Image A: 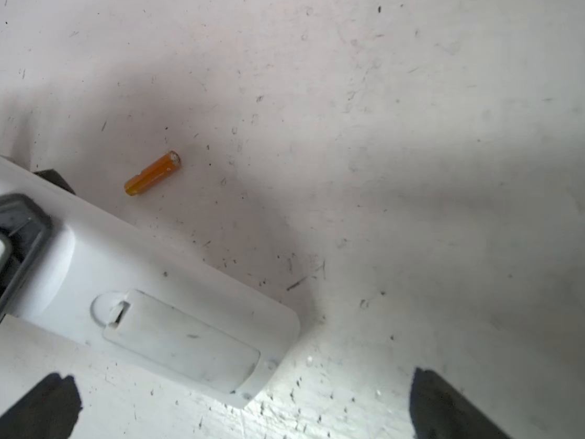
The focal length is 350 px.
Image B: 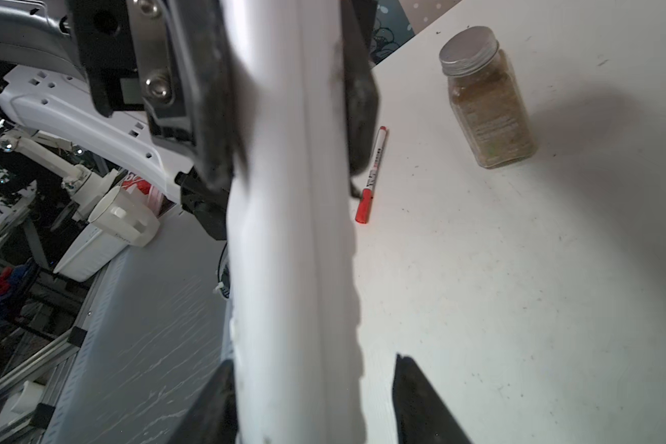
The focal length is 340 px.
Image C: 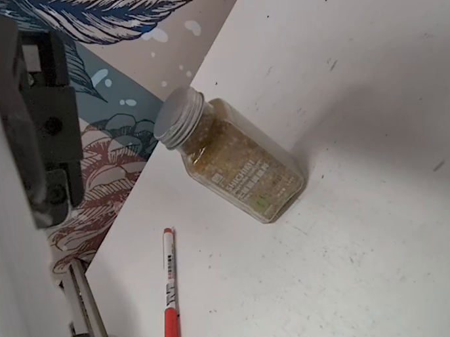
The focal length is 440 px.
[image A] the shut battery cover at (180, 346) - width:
2.2 cm
